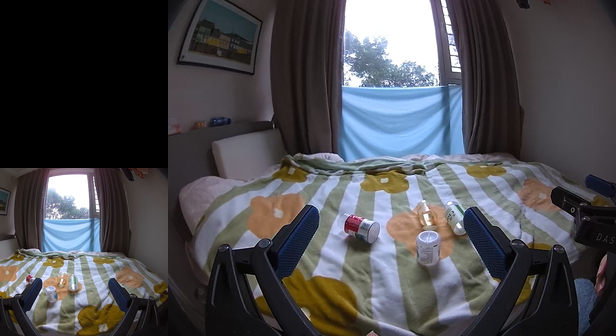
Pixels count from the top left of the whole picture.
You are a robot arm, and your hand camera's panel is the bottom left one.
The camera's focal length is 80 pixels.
- 1 inch of clearance, enough for the green-labelled bottle seen at x=73, y=282? (Y/N)
- N
- Which is closest to the camera between the green-labelled bottle seen at x=73, y=282 and the white bottle seen at x=51, y=294?
- The white bottle, by the look of it.
